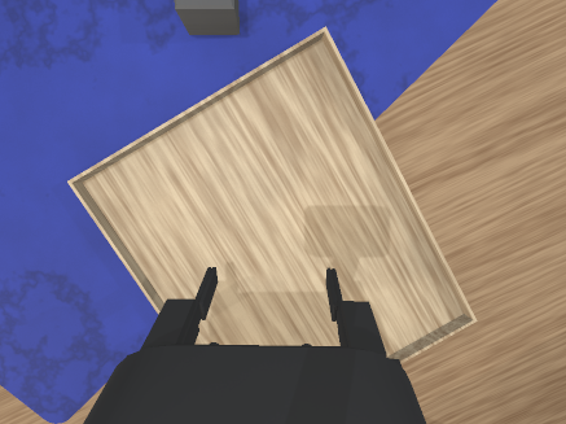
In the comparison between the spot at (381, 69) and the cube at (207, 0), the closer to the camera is the cube at (207, 0).
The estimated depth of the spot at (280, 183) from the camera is 21 centimeters.
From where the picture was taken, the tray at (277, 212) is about 21 centimeters away.
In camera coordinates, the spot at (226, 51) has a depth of 20 centimeters.
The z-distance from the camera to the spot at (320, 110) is 21 centimeters.
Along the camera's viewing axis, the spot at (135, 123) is 20 centimeters out.
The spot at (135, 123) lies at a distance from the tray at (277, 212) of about 11 centimeters.
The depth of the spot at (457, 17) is 21 centimeters.
